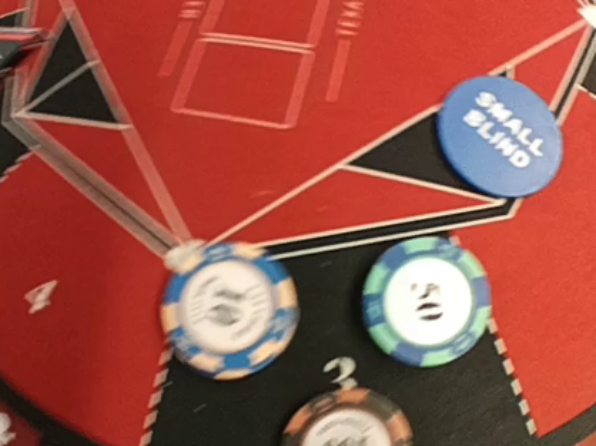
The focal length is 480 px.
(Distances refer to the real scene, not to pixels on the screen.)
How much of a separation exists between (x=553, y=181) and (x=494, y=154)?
1.02 inches

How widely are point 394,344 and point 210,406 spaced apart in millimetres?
64

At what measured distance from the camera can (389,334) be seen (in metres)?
0.142

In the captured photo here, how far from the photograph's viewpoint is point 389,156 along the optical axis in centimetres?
16.7

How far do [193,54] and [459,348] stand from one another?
0.148 metres

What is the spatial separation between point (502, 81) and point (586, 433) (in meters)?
0.133

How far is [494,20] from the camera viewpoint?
7.09 inches

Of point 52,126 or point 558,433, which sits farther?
point 52,126

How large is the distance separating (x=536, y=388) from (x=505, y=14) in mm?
149

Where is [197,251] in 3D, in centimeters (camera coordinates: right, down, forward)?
(-3.5, 1.0, 16.3)

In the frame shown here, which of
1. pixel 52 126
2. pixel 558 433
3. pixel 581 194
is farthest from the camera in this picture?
pixel 52 126

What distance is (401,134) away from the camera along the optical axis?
0.555ft

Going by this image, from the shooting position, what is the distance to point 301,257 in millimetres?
160

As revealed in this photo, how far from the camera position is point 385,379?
0.485ft

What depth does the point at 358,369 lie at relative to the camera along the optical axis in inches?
5.88

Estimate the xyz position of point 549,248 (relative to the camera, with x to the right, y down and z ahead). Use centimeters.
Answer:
(8.9, 0.8, 15.4)

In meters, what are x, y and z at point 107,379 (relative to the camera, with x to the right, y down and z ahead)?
(-0.067, 0.055, 0.153)

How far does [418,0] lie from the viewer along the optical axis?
0.606ft

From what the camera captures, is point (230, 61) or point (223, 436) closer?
point (223, 436)

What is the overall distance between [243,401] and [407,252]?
0.071 meters

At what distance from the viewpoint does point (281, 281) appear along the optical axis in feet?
0.475

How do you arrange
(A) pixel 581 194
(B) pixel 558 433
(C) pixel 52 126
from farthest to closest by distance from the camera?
(C) pixel 52 126, (A) pixel 581 194, (B) pixel 558 433

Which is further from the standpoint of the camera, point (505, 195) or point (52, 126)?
point (52, 126)
